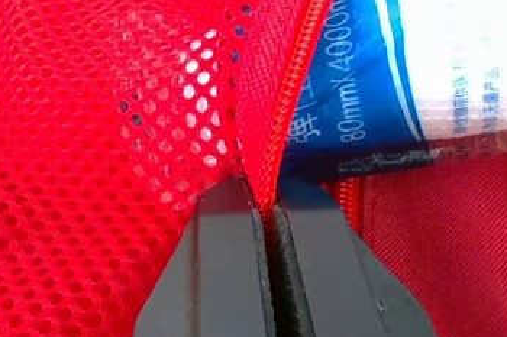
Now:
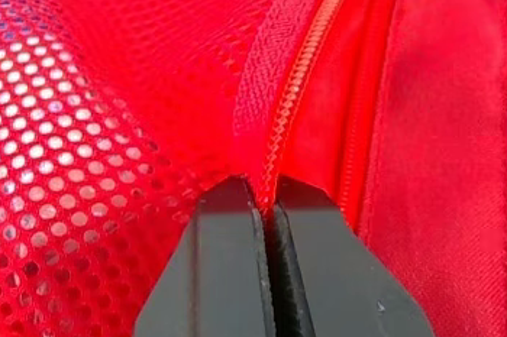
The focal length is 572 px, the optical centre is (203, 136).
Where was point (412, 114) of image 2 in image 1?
hidden
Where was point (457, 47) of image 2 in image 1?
hidden
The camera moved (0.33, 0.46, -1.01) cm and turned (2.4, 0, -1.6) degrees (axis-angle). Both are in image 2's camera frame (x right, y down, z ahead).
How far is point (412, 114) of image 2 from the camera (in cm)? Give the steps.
Same point in image 1: hidden, so can't triangulate
Depth ≈ 12.4 cm
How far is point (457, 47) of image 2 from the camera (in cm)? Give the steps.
Same point in image 1: hidden, so can't triangulate
Depth ≈ 13.7 cm
